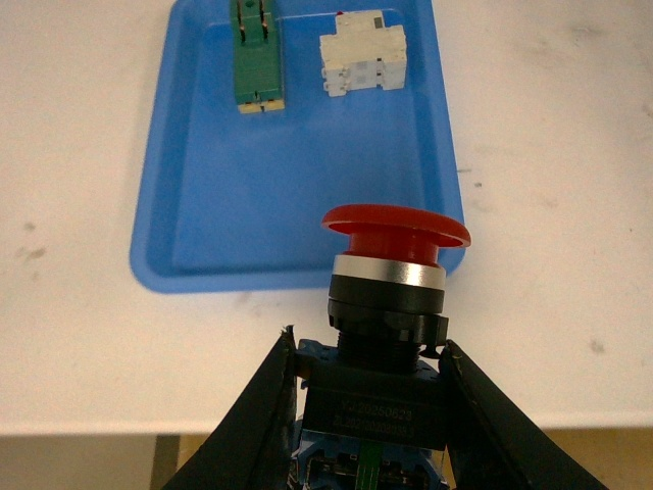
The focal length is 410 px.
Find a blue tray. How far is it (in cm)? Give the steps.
Position in the image: (239, 188)
Edges: (147, 146), (452, 146)
Apparent size = 452 - 147 = 305 px
True size ≈ 26.2 cm
Distance from the camera = focal length · true size / apparent size = 410 · 26.2 / 305 = 35.2 cm
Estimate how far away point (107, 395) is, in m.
0.312
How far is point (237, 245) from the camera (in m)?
0.345
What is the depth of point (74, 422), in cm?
30.8
